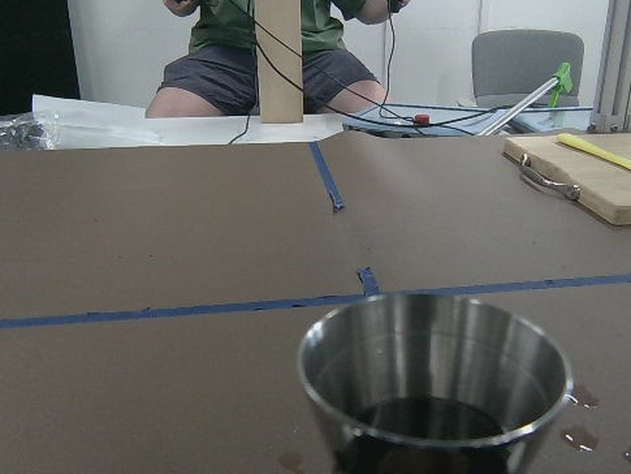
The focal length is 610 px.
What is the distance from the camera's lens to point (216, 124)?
4.378 ft

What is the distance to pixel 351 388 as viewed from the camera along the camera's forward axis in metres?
0.143

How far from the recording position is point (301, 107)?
4.348 feet

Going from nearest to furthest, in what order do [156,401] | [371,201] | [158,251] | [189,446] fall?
[189,446] < [156,401] < [158,251] < [371,201]

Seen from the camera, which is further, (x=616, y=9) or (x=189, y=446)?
(x=616, y=9)

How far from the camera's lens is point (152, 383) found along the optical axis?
29.9cm

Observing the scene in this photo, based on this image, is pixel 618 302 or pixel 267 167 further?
pixel 267 167

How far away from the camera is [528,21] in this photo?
2.610m

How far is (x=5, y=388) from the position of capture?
299mm

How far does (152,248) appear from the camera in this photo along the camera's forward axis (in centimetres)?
45.1

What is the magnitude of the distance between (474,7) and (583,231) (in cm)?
237.8

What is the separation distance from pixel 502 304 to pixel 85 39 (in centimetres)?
242.7

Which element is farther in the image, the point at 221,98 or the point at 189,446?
the point at 221,98

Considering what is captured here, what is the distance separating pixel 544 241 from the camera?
445mm

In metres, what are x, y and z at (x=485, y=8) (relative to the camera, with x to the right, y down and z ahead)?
(0.744, -0.999, 2.573)

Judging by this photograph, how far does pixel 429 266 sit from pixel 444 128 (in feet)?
2.513

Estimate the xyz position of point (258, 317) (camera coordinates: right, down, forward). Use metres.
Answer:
(-0.033, 0.046, 0.353)

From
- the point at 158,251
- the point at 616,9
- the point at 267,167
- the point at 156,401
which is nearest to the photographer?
the point at 156,401

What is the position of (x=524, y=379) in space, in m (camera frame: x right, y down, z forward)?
(0.046, 0.031, 0.131)

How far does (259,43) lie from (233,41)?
40.6cm

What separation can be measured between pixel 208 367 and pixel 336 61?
137.2cm

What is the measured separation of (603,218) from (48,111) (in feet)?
2.929

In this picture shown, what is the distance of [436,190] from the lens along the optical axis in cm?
56.0
